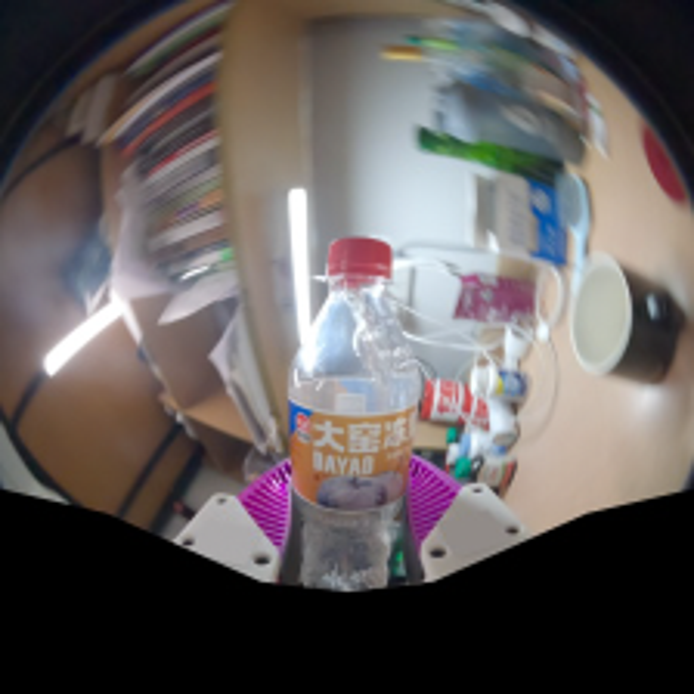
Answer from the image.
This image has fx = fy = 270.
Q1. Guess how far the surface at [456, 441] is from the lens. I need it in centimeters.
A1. Roughly 57.0cm.

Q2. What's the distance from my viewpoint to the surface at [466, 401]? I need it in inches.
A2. Roughly 22.2in.

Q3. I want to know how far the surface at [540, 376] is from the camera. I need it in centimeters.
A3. Roughly 37.7cm.

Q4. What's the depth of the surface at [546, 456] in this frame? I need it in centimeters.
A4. Roughly 29.0cm.

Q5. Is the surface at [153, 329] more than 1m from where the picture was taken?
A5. Nope.

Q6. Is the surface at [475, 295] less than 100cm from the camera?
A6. Yep.

